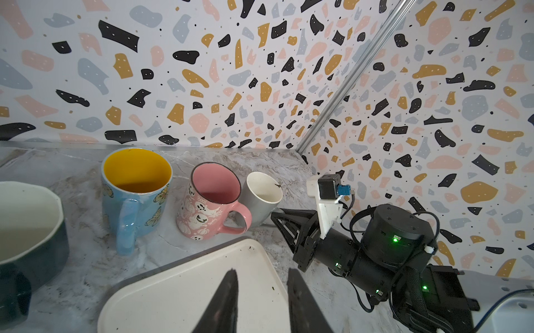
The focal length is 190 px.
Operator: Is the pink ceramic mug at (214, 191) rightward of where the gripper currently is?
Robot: no
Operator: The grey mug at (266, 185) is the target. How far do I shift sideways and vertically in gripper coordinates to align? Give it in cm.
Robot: 0.9cm right; 11.6cm down
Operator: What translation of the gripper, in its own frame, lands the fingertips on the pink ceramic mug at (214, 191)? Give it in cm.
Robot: 9.1cm left; 10.0cm down; 24.8cm forward
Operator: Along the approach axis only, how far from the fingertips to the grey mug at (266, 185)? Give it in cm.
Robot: about 29.5cm
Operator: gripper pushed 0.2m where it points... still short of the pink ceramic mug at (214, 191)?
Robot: yes
